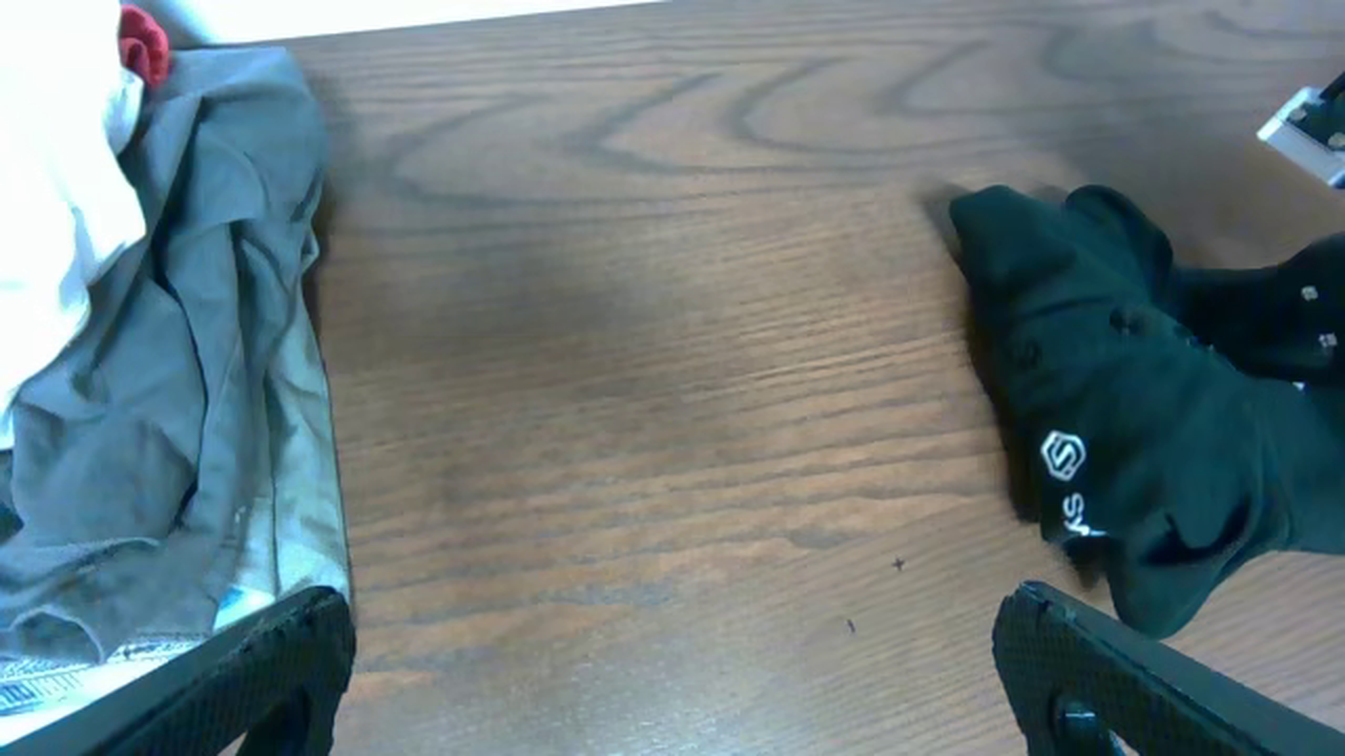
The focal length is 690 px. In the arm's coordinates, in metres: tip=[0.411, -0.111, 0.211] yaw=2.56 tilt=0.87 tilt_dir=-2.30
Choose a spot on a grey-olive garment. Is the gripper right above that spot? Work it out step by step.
Grey-olive garment: at (129, 484)
Where the gripper would land: (589, 650)
Error right in the picture ≈ -0.149 m
Error up in the picture ≈ 0.044 m
Picture right, in the arm's axes = (cos(yaw), sin(yaw)) = (cos(2.56), sin(2.56)) = (-0.836, 0.549)
Picture up, in the arm's axes = (-sin(yaw), cos(yaw)) = (-0.549, -0.836)
Move = error right × picture right + error up × picture up = -0.149 × (-0.836, 0.549) + 0.044 × (-0.549, -0.836) = (0.100, -0.119) m
Goal = tip + move = (0.411, -0.111) + (0.100, -0.119) = (0.511, -0.230) m
Length of the move = √(0.100² + (-0.119)²) = 0.155 m
Lined up (within 0.02 m)? 0.155 ≥ 0.02, so no
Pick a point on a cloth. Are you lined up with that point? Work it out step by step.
Cloth: at (1184, 448)
Where the gripper would land: (589, 650)
Error right in the picture ≈ 0.241 m
Error up in the picture ≈ 0.078 m
Picture right, in the arm's axes = (cos(yaw), sin(yaw)) = (cos(2.56), sin(2.56)) = (-0.836, 0.549)
Picture up, in the arm's axes = (-sin(yaw), cos(yaw)) = (-0.549, -0.836)
Move = error right × picture right + error up × picture up = 0.241 × (-0.836, 0.549) + 0.078 × (-0.549, -0.836) = (-0.244, 0.067) m
Goal = tip + move = (0.411, -0.111) + (-0.244, 0.067) = (0.167, -0.044) m
Length of the move = √((-0.244)² + 0.067²) = 0.253 m
Lined up (within 0.02 m)? 0.253 ≥ 0.02, so no
